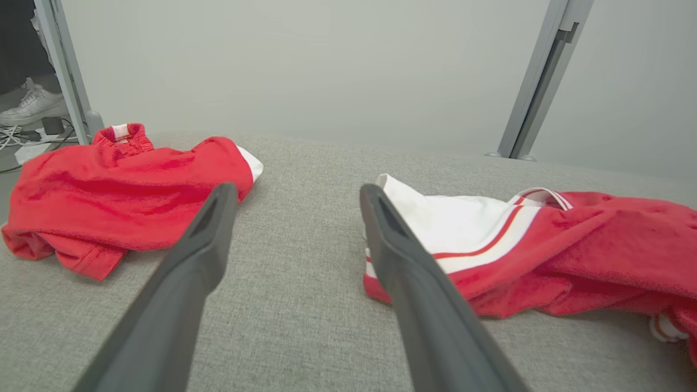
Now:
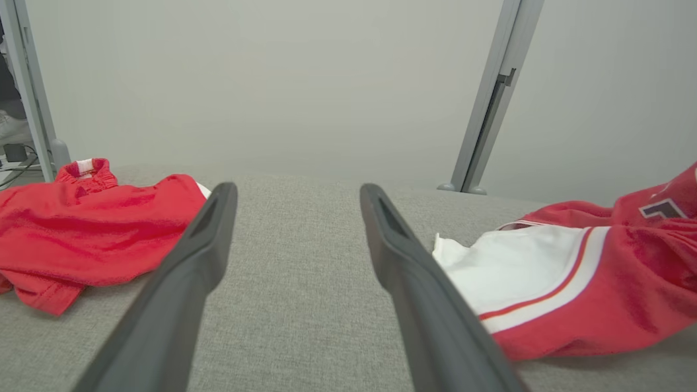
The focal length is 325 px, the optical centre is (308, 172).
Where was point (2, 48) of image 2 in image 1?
[35, 24]
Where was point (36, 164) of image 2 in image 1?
[73, 137]
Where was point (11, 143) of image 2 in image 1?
[49, 116]
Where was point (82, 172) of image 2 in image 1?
[118, 138]
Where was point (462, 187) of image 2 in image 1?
[511, 154]
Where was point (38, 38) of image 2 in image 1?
[68, 6]
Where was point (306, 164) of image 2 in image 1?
[341, 133]
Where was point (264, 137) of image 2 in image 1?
[297, 104]
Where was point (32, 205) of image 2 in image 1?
[70, 167]
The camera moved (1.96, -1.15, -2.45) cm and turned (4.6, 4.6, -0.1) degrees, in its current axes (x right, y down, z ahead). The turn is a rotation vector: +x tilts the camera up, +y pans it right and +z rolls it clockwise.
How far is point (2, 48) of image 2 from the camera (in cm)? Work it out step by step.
Match in image 1: (35, 24)
Lens distortion: too large to triangulate
Estimated depth ≈ 120.7 cm
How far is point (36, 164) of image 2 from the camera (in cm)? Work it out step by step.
Match in image 1: (73, 137)
Lens distortion: too large to triangulate
Estimated depth ≈ 113.0 cm
